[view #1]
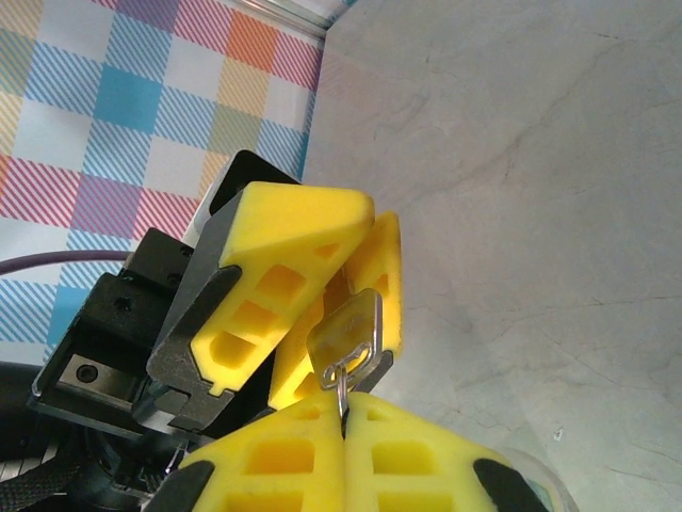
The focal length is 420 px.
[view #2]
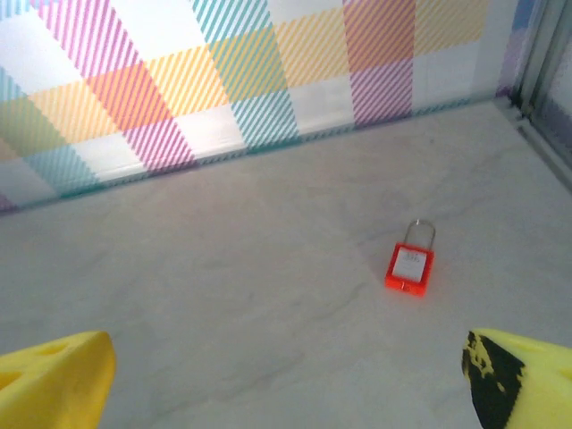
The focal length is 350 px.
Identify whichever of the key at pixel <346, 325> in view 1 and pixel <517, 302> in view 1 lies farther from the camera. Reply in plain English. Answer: Between pixel <517, 302> in view 1 and the key at pixel <346, 325> in view 1, the one that lies farther from the camera is pixel <517, 302> in view 1.
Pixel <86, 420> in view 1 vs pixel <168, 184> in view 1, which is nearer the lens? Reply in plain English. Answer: Between pixel <86, 420> in view 1 and pixel <168, 184> in view 1, the one that comes first in depth is pixel <86, 420> in view 1.
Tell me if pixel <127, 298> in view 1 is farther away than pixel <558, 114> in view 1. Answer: no
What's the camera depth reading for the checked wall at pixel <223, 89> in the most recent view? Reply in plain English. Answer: The estimated depth of the checked wall at pixel <223, 89> in the most recent view from the camera is 48.8 cm.
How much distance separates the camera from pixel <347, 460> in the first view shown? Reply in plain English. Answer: The picture puts pixel <347, 460> in the first view shown at a depth of 6.4 cm.
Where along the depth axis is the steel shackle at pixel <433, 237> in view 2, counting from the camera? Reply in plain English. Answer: The distance from the camera to the steel shackle at pixel <433, 237> in view 2 comes out to 37.9 cm.
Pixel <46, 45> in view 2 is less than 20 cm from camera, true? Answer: no
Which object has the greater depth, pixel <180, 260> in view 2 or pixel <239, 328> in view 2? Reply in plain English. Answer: From the camera's viewpoint, the farther of pixel <180, 260> in view 2 and pixel <239, 328> in view 2 is pixel <180, 260> in view 2.
